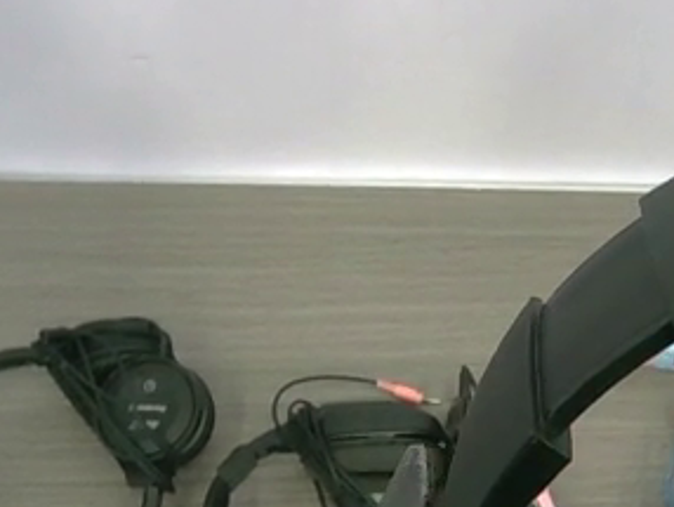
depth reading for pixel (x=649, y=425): 617 millimetres.
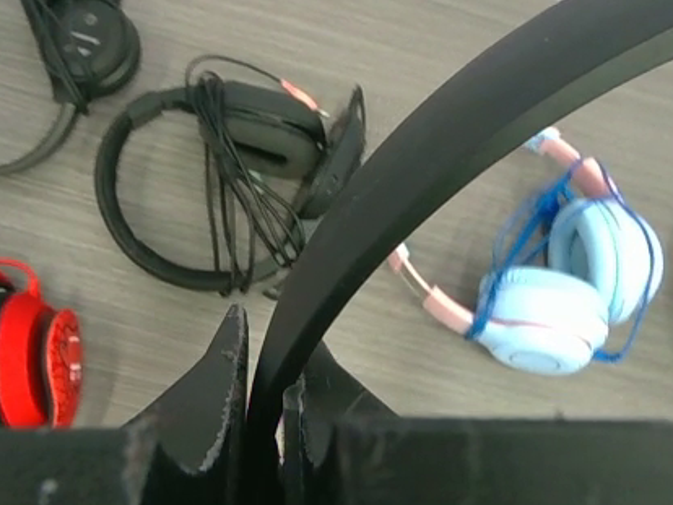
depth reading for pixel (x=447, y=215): 510 millimetres.
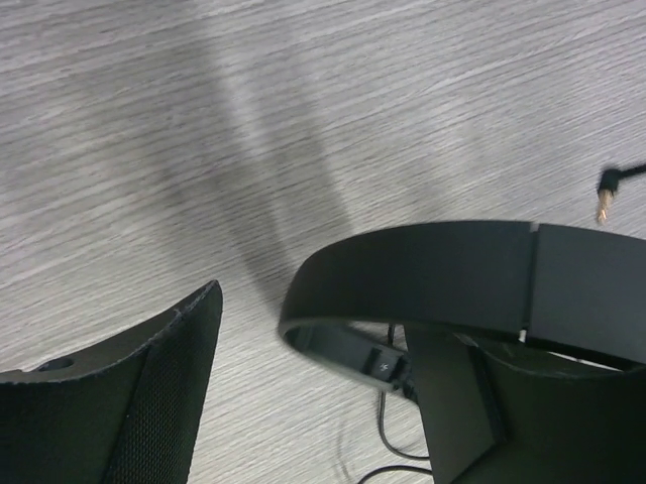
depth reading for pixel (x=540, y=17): 188 millimetres.
